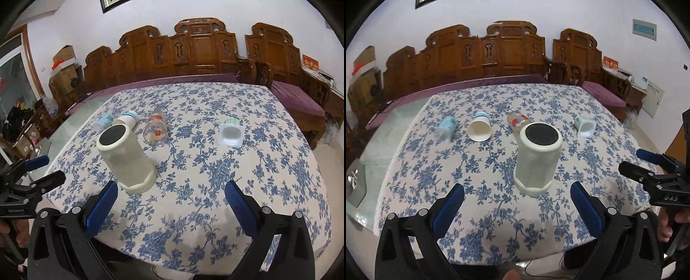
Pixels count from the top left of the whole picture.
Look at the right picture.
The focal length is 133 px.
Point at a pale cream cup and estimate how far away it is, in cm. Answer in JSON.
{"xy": [537, 159], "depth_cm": 19.8}
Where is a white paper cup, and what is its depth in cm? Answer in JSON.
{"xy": [479, 129], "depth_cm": 36.5}
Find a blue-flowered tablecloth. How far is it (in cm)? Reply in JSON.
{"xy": [479, 168], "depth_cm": 31.7}
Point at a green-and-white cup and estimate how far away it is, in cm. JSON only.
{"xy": [584, 127], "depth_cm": 39.2}
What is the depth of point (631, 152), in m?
0.362
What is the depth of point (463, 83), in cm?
111.3
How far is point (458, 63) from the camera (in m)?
1.099
